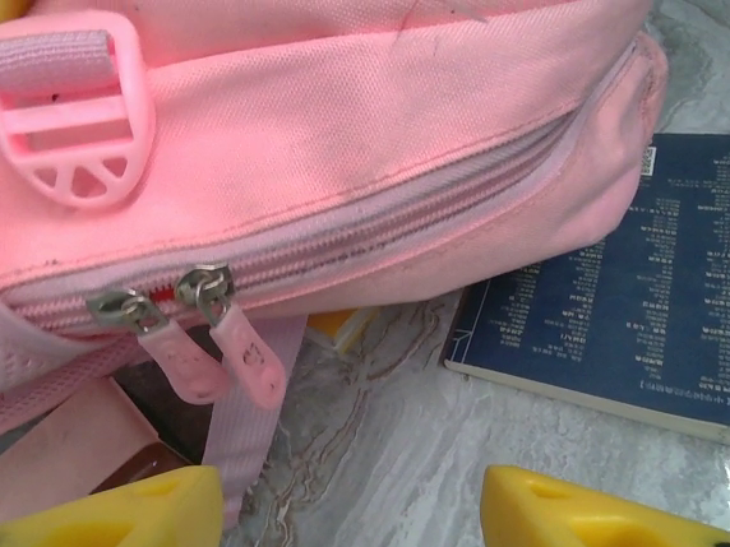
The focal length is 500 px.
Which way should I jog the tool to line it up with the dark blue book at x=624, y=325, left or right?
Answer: right
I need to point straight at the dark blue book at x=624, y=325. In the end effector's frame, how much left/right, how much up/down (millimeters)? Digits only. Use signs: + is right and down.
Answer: 132, 39
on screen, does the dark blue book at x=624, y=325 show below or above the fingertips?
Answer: above
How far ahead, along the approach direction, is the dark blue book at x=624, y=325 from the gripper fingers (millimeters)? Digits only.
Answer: 144
